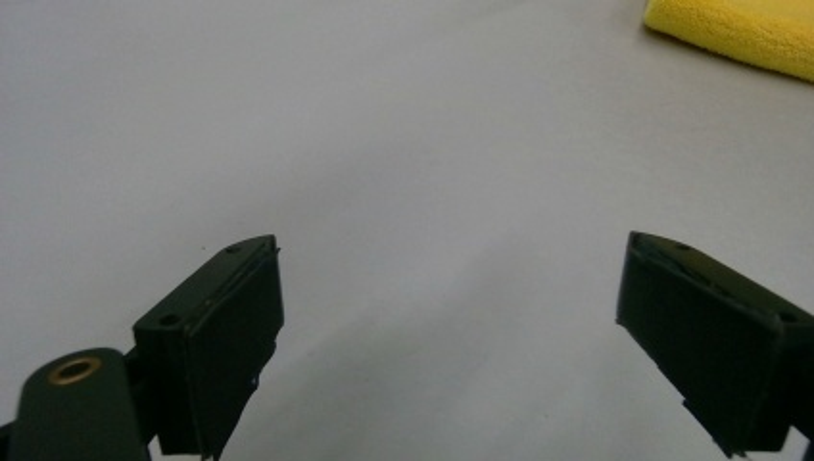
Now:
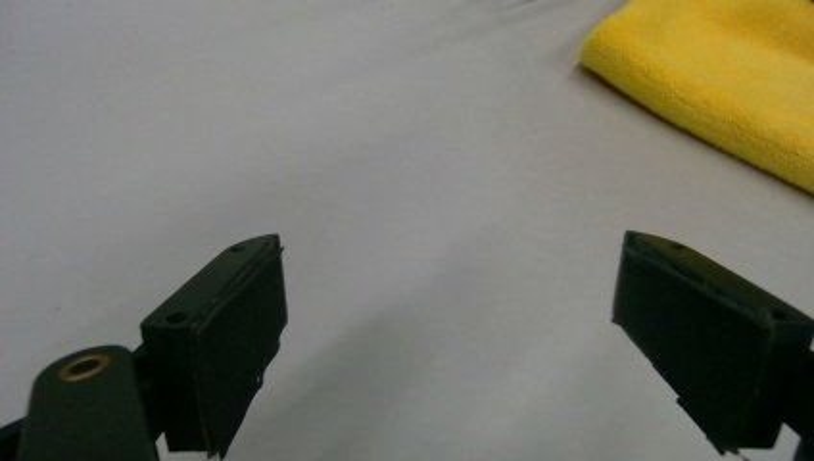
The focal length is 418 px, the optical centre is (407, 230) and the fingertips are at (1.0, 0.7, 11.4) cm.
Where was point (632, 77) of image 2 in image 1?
[711, 32]
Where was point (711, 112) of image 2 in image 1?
[806, 46]
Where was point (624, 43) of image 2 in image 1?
[697, 1]
